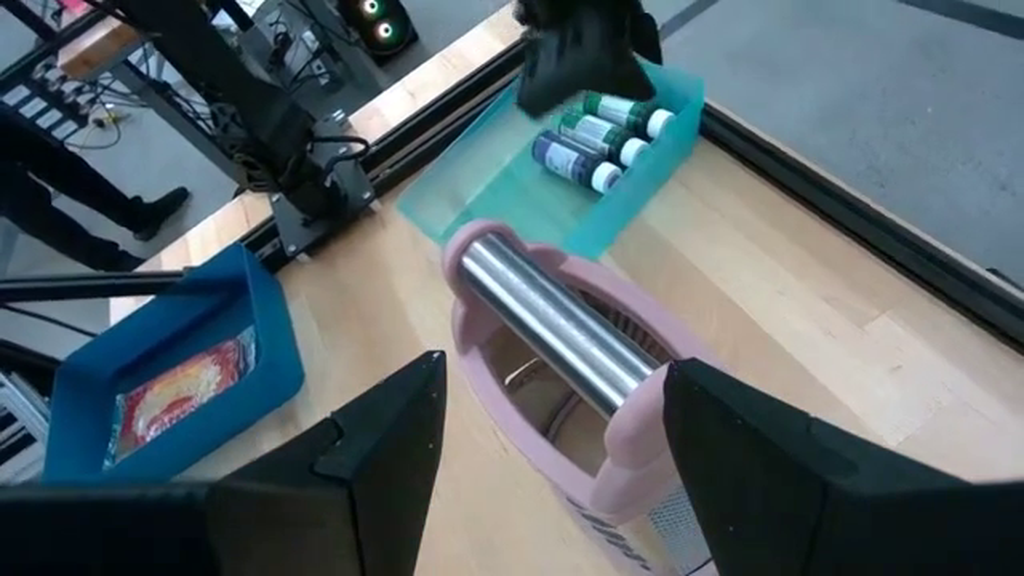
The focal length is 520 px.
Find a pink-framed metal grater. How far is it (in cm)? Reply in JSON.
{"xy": [567, 338], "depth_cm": 17.6}
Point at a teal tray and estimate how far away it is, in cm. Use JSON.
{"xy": [485, 181], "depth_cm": 57.0}
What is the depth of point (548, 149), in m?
0.538
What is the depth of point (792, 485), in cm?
6.5
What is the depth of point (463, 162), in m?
0.549
